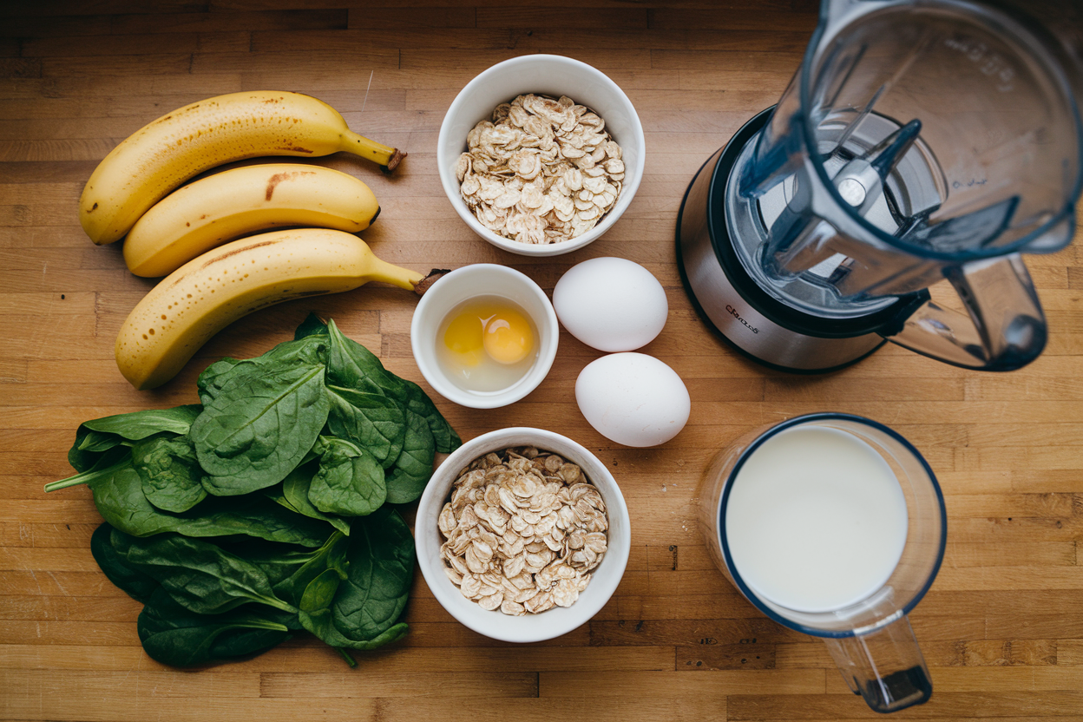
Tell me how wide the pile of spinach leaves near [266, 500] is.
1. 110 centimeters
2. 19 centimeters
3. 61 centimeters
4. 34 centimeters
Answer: 2
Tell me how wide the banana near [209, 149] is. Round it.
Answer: 3 centimeters.
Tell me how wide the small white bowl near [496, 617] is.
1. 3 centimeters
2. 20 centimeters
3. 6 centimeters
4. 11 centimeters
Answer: 4
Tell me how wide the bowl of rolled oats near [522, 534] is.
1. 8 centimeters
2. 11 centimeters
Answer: 2
